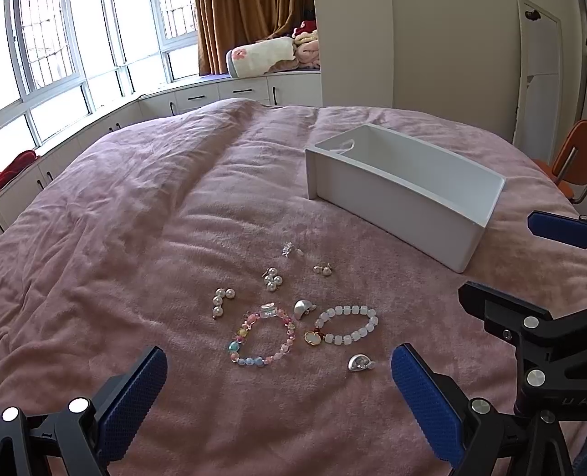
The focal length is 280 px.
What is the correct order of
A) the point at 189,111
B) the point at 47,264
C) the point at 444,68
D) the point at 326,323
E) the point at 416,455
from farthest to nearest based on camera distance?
the point at 189,111
the point at 444,68
the point at 47,264
the point at 326,323
the point at 416,455

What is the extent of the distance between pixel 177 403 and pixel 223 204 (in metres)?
0.317

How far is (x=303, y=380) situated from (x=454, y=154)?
42.5cm

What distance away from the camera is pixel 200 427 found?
21.1cm

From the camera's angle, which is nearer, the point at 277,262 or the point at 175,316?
the point at 175,316

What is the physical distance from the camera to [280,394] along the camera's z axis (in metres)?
0.242

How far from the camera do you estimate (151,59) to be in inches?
82.73

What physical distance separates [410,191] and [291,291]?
201 mm

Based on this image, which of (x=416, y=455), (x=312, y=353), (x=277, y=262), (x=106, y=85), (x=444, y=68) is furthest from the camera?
(x=106, y=85)

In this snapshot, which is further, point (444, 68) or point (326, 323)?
point (444, 68)

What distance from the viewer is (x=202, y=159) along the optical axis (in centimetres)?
58.6

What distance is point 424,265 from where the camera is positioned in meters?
0.361

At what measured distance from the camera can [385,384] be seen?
9.89 inches

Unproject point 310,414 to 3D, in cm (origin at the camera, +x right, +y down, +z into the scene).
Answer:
(1.9, 16.8, 22.8)

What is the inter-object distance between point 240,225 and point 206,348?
199 mm

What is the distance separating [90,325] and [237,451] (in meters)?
0.243

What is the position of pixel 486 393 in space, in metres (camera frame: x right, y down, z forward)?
(0.219, 0.162, 0.219)

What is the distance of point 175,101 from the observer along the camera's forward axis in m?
1.806

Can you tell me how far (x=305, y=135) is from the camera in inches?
28.36

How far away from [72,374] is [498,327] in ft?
1.287

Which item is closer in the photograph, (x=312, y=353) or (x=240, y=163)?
(x=312, y=353)

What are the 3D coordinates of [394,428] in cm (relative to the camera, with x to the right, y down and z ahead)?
(10.3, 18.3, 21.4)

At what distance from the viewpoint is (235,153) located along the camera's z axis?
24.11 inches
